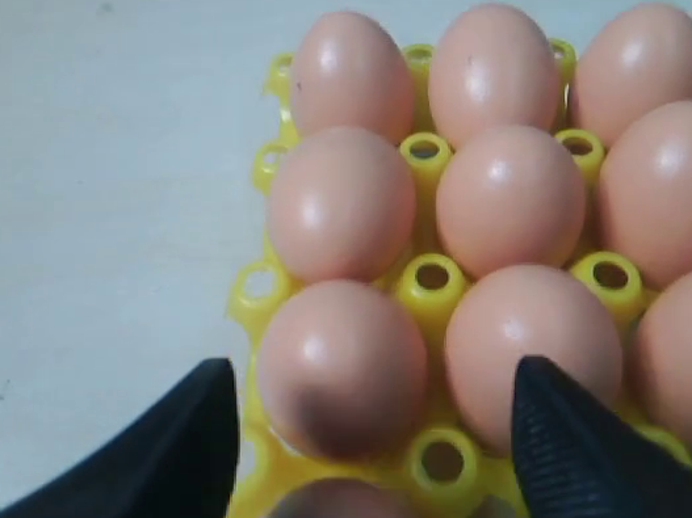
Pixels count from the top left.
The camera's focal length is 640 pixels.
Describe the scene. Rows of brown eggs sit in a yellow egg tray on a pale surface. Two dark, blurry gripper fingers reach in from the bottom of the view.
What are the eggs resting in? A yellow tray
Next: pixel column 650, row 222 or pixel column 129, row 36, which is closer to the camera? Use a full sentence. Of the two, pixel column 650, row 222 and pixel column 129, row 36, the one nearest the camera is pixel column 650, row 222.
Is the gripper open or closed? Open
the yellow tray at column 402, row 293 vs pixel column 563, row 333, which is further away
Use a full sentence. Seen from the camera, of the yellow tray at column 402, row 293 and pixel column 563, row 333 the further one is the yellow tray at column 402, row 293.
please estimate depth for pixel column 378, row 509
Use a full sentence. The depth of pixel column 378, row 509 is 13.1 centimeters.
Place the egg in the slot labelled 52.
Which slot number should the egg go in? The egg should go in slot 52.
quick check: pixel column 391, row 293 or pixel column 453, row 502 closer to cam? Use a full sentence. Of pixel column 391, row 293 and pixel column 453, row 502, the camera is closer to pixel column 453, row 502.
